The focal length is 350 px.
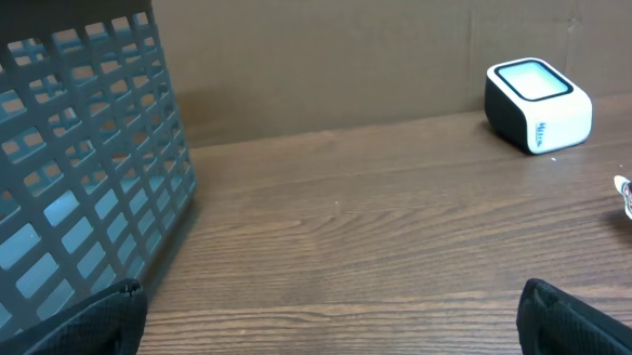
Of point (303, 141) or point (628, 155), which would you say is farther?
point (303, 141)

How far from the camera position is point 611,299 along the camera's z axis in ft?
0.837

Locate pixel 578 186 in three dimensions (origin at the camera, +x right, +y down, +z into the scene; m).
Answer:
(0.284, 0.010, 0.369)

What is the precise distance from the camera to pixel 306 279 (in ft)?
1.083

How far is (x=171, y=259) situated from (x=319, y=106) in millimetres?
354

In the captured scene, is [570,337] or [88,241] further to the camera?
[88,241]

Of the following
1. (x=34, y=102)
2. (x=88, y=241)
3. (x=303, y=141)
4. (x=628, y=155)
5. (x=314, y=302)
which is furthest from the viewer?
(x=303, y=141)

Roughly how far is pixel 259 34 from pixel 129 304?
0.551 metres

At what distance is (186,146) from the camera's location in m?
0.419

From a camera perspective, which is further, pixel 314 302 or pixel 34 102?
pixel 314 302

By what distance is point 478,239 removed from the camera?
33.3cm

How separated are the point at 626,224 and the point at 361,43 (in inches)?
16.18

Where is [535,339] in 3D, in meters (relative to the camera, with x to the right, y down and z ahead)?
(0.051, 0.037, 0.079)

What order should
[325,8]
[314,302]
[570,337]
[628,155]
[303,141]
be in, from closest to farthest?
[570,337], [314,302], [628,155], [325,8], [303,141]

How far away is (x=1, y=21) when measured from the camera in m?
0.198

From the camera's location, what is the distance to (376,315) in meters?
0.284

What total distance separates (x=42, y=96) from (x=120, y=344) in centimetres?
21.6

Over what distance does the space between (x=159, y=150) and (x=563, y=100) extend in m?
0.468

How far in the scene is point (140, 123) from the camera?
32.4 centimetres

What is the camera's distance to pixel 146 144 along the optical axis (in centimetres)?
33.2

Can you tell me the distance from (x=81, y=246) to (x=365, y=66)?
0.468 metres

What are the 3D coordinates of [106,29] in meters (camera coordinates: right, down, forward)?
(-0.169, -0.119, 0.284)

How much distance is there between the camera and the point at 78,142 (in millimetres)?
247
